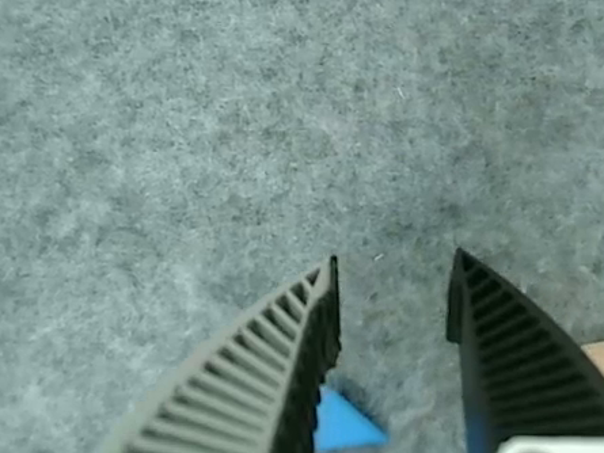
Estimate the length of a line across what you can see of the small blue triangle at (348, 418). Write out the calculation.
Actual size ≈ 1.3 cm
Edge pixels: (345, 396), (352, 447)
Size in the image = √((352 - 345)² + (447 - 396)²) = 51 px
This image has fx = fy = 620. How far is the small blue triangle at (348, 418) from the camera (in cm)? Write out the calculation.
Distance from the camera = focal length × actual size / size in the image = 620 × 1.3 / 51 = 15.8 cm
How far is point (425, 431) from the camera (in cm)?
17.6
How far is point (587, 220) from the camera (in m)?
0.20
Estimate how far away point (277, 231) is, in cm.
18.1
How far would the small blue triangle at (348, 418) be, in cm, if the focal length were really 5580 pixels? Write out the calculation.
Distance from the camera = focal length × actual size / size in the image = 5580 × 1.3 / 51 = 142.2 cm
